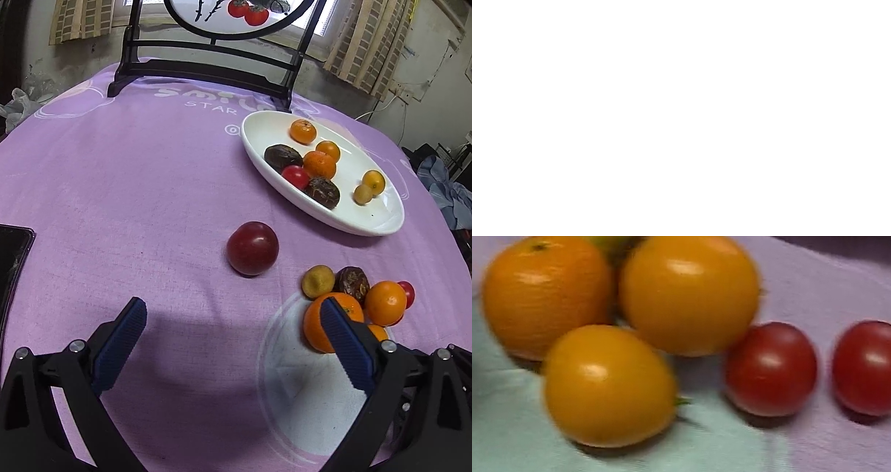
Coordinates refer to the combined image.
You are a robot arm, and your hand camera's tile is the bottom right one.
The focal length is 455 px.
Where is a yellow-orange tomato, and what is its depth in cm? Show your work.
Position in the image: (609, 385)
Endpoints: (541, 389), (676, 384)
Size in the image = sqrt((676 - 541)^2 + (389 - 384)^2) = 135 px
Physical size: about 3.7 cm
Depth = focal length * physical size / size in the image = 455 * 3.7 / 135 = 12.5 cm
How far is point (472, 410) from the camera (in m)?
0.143
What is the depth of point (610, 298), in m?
0.141
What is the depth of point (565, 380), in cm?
12.0
